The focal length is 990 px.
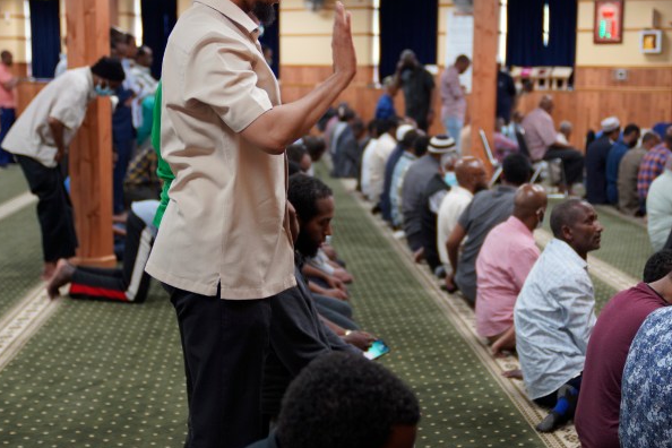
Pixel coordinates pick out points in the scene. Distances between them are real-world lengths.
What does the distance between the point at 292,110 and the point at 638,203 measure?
7.89 metres

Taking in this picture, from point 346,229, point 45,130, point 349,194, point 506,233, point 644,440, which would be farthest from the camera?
point 349,194

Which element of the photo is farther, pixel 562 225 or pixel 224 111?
pixel 562 225

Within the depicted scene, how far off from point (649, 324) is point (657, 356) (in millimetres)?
114

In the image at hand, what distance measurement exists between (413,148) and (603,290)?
7.67ft

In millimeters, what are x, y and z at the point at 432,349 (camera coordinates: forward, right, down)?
(4736, 467, 603)

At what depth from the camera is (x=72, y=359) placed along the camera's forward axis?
453 centimetres

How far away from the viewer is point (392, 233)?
8244 millimetres

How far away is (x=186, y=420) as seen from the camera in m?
3.74

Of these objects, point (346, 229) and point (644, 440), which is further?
point (346, 229)

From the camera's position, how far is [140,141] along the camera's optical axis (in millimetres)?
8530

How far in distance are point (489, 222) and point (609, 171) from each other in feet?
16.1

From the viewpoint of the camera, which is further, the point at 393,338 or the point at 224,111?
the point at 393,338

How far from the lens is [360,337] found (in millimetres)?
4024

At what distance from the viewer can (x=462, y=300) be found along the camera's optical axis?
5834mm

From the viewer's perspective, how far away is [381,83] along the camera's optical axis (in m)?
16.2

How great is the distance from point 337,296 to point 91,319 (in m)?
1.31

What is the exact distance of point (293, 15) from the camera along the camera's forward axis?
54.5ft

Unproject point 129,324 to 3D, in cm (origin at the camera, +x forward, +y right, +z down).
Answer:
(519, -107, 52)

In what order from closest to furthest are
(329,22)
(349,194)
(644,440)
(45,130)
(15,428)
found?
1. (644,440)
2. (15,428)
3. (45,130)
4. (349,194)
5. (329,22)

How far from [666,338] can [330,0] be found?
1445cm

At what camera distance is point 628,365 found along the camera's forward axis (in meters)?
2.58

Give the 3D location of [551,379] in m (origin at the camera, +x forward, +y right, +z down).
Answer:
(3.74, 0.82, 0.60)
